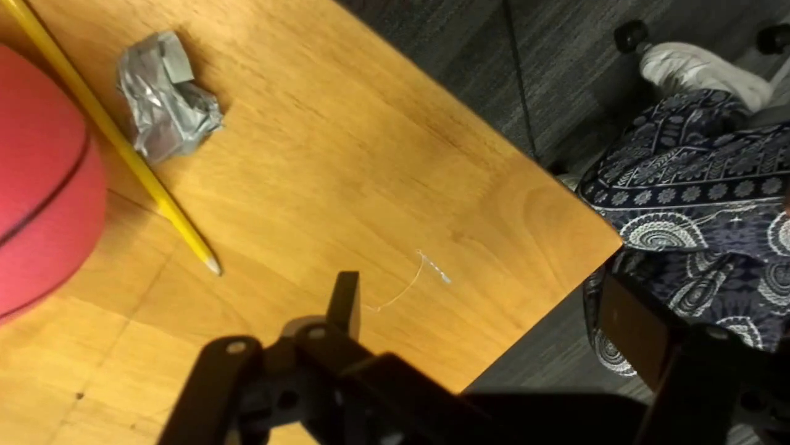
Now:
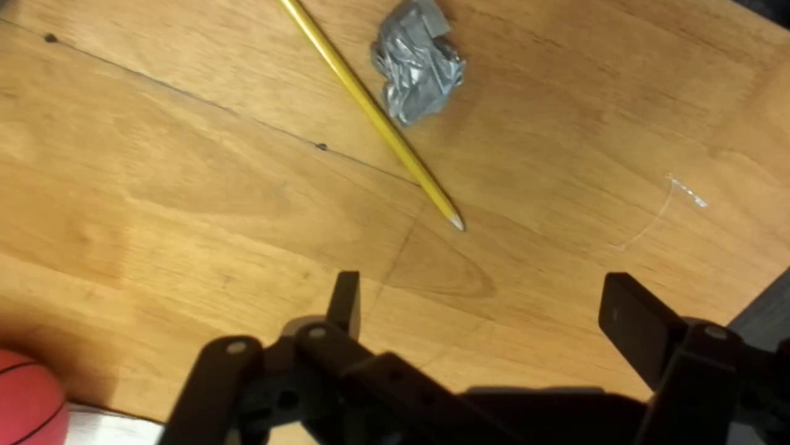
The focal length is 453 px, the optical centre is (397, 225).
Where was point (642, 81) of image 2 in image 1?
[396, 164]
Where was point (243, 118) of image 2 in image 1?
out of view
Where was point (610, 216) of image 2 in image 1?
[367, 280]
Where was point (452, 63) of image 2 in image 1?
[195, 112]
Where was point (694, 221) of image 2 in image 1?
[441, 294]
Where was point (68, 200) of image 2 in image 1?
out of view
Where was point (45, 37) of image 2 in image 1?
out of view
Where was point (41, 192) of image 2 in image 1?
out of view
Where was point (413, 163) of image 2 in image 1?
[163, 200]
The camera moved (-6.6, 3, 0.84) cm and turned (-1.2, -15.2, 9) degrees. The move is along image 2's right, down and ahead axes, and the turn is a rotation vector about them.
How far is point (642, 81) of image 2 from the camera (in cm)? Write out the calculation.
Same point in image 1: (396, 164)
Lens distortion: small
Corrected for the turn = (396, 164) rotated by (1.2, 15.2, -9) degrees = (508, 143)
Shift in x = 508 - 642 = -134 px
Pixels from centre = 508 - 397 = 111 px
Depth = (focal length * move right - pixels from centre * move ahead) / shift = (453 * (-6.6) - 111 * 0.84) / (-134) = (-2989.8 - 93.24) / (-134) = -3083.04 / (-134) = 23.0 cm
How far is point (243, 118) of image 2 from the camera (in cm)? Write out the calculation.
Same point in image 1: out of view, so can't triangulate
Depth by eye ~ 24.7 cm
